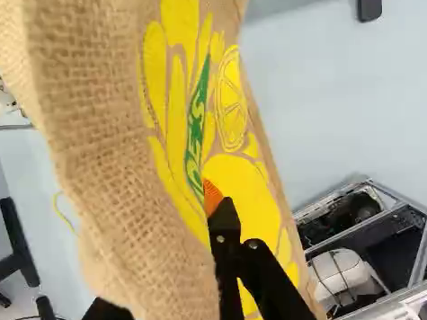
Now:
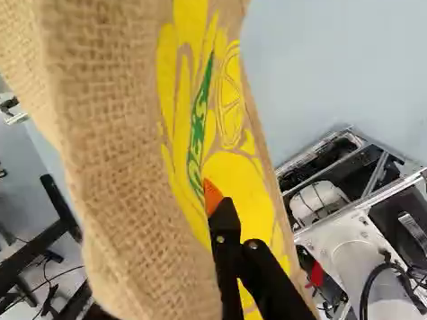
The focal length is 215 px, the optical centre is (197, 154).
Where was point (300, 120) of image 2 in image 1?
[309, 165]
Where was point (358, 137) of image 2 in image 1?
[382, 192]
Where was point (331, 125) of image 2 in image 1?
[346, 175]
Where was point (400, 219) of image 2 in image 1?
out of view
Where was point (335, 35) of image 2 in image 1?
[352, 73]
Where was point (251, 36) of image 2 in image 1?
[257, 66]
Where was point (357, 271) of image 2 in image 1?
out of view
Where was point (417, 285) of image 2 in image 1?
out of view
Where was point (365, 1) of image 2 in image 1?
[386, 40]
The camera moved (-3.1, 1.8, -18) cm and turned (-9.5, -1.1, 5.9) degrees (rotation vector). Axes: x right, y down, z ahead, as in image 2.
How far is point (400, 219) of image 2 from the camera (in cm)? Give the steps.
Same point in image 1: out of view, so can't triangulate
Depth by eye ≈ 58.8 cm
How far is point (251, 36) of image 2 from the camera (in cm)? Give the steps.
Same point in image 1: (257, 66)
Lens distortion: small
Corrected for the turn = (257, 66) rotated by (9.5, 1.1, -5.9) degrees = (255, 14)
Parallax in y = 14 − 36 = -22 px
Pixels from centre = 14 − 154 = -140 px
Depth = (focal length × move down − pixels from centre × move ahead) / parallax = (215 × 1.8 − (-140) × (-18)) / (-22) = (387 − 2520) / (-22) = -2133 / (-22) = 97.0 cm
